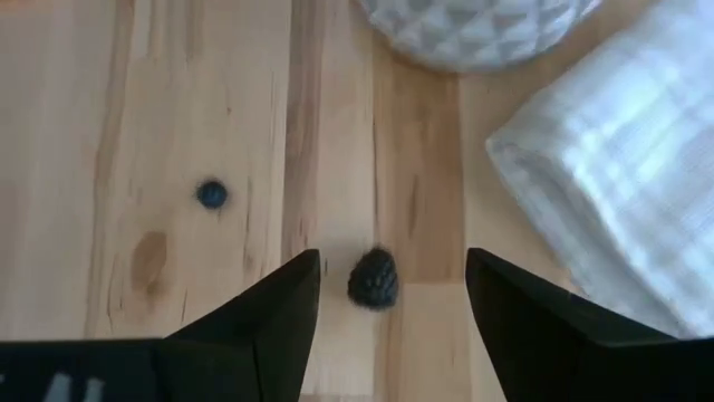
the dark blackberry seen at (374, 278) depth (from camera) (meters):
0.154
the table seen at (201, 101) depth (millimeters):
189
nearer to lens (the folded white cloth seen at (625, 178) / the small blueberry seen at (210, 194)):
folded white cloth
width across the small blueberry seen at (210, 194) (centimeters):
1.4
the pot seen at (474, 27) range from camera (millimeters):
143
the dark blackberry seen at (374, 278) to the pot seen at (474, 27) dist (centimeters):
10.9
